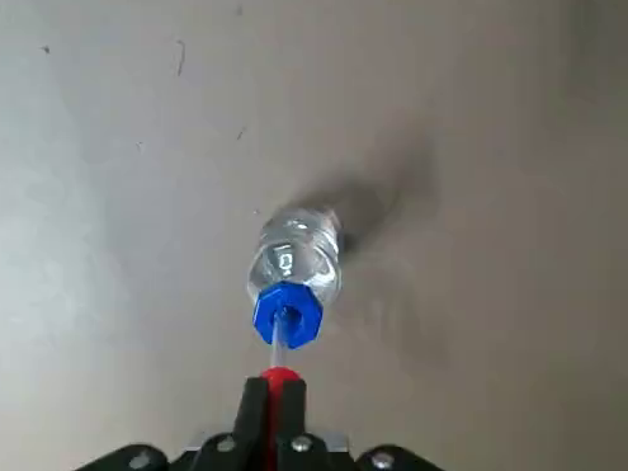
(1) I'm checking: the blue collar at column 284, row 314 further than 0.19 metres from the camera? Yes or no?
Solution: Yes
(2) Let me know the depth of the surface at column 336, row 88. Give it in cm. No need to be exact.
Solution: 31 centimetres
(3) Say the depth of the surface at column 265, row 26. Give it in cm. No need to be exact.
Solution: 30 centimetres
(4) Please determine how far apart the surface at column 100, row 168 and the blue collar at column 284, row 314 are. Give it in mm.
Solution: 178 millimetres
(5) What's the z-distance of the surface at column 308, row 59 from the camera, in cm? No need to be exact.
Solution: 30 centimetres
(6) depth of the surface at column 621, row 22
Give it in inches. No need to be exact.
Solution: 12 inches
